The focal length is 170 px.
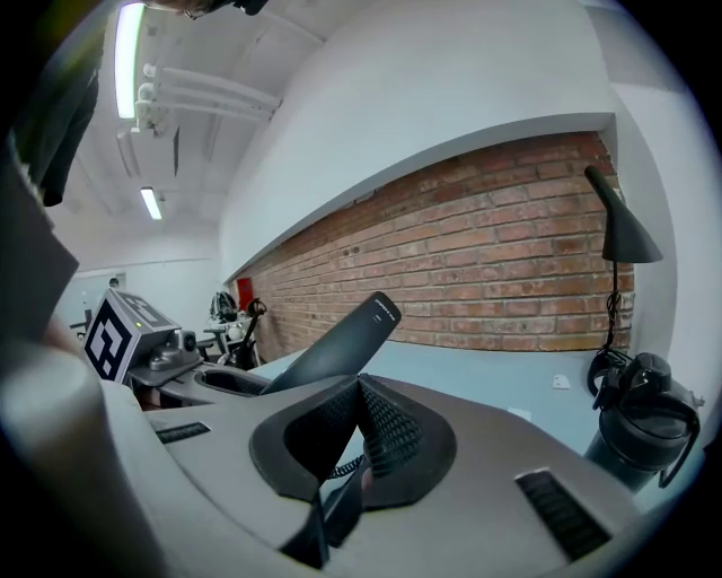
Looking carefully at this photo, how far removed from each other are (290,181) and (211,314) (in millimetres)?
2267

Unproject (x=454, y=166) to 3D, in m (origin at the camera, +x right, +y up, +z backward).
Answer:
(0.318, 0.419, -0.475)

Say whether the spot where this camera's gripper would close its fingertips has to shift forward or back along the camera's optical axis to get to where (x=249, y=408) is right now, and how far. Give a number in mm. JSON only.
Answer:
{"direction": "back", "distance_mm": 49}

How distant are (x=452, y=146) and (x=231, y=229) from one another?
299.5 centimetres

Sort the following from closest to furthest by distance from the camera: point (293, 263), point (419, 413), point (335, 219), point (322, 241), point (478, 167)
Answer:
point (419, 413) → point (478, 167) → point (335, 219) → point (322, 241) → point (293, 263)

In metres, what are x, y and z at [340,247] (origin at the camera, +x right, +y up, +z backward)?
(-0.114, 0.212, -0.882)

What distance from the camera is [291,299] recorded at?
1314 millimetres

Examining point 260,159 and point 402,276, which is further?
point 260,159

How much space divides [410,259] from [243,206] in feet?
6.947

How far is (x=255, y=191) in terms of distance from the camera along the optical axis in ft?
4.504

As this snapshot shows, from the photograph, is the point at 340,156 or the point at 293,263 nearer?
the point at 340,156

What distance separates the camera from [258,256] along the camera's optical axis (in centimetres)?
155.3

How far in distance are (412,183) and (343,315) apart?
714mm

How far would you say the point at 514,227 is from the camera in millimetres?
397

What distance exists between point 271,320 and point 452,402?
6.400 ft

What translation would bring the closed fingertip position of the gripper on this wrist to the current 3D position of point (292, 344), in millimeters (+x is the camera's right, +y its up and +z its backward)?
(-605, -451, -1314)

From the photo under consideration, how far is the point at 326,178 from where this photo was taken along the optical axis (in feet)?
2.300

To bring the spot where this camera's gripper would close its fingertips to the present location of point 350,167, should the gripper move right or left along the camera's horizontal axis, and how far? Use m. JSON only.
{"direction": "left", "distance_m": 0.039}

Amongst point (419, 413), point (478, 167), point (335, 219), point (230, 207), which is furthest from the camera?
point (230, 207)

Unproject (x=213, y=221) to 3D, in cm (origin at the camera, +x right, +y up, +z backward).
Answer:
(-394.0, 176.9, -355.6)

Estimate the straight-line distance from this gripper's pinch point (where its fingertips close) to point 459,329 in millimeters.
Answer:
569

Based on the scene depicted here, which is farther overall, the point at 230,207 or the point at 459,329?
the point at 230,207

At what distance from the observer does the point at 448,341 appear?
576 mm

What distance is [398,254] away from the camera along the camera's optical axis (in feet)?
2.192

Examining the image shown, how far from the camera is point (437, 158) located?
0.451 metres

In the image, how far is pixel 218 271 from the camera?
364.8cm

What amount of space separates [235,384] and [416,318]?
617 millimetres
